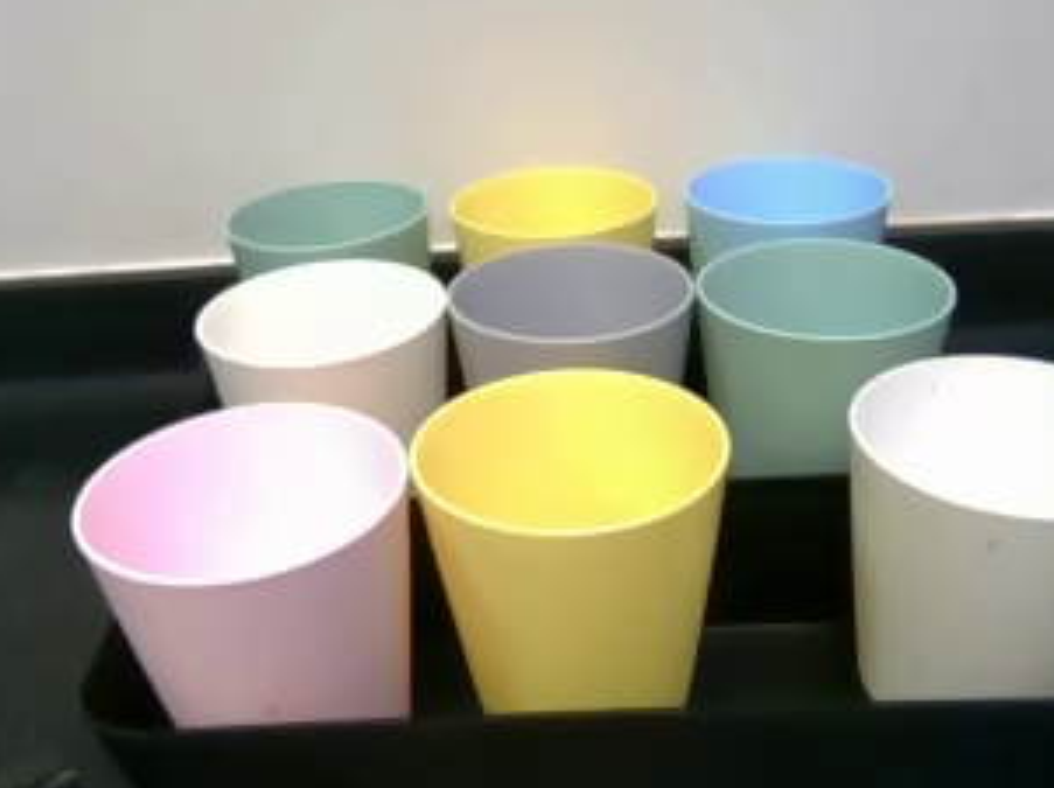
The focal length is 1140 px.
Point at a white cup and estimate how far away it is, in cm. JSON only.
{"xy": [1020, 464], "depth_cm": 29.6}
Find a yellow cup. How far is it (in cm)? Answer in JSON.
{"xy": [569, 460], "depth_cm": 30.8}
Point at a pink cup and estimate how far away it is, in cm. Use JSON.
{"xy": [239, 516], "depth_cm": 29.2}
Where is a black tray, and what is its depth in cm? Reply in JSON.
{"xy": [786, 747], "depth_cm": 27.3}
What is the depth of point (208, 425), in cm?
28.4
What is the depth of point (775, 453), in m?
0.35
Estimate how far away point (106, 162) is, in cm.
48.1
